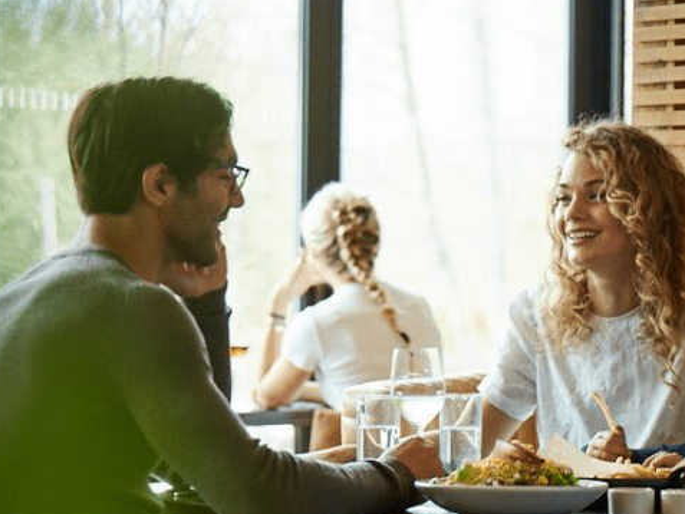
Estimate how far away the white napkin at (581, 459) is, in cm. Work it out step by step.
Edges: (544, 444), (638, 478)
True size ≈ 16.4 cm
Size in pixels = √((638 - 544)² + (478 - 444)²) = 100 px
Focal length ≈ 1590 px
Depth = focal length · true size / size in pixels = 1590 · 16.4 / 100 = 260.8 cm
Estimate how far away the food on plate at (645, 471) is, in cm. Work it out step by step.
Edges: (612, 470), (674, 469)
True size ≈ 9.7 cm
Size in pixels = √((674 - 612)² + (470 - 469)²) = 62 px
Depth = focal length · true size / size in pixels = 1590 · 9.7 / 62 = 248.8 cm
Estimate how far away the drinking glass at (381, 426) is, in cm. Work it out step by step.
Edges: (377, 393), (377, 458)
True size ≈ 9.9 cm
Size in pixels = 458 - 393 = 65 px
Depth = focal length · true size / size in pixels = 1590 · 9.9 / 65 = 242.2 cm
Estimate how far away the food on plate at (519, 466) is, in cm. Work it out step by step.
Edges: (446, 478), (577, 478)
True size ≈ 19.4 cm
Size in pixels = 577 - 446 = 131 px
Depth = focal length · true size / size in pixels = 1590 · 19.4 / 131 = 235.5 cm
